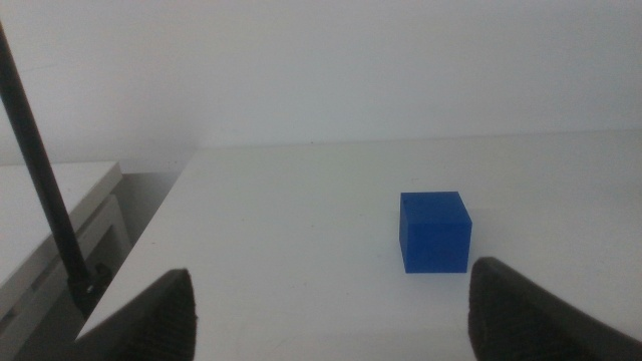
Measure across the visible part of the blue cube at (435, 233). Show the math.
Physical size ≈ 7.0 cm
Opposite edges: (435, 192), (435, 272)
Apparent size = 272 - 192 = 80 px
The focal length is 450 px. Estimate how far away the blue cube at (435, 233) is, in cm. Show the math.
Depth = focal length · physical size / apparent size = 450 · 7.0 / 80 = 39.4 cm
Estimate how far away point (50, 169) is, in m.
0.429
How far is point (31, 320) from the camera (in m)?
0.436
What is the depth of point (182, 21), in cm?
57.8
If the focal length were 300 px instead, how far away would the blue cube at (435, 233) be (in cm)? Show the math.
Depth = focal length · physical size / apparent size = 300 · 7.0 / 80 = 26.2 cm
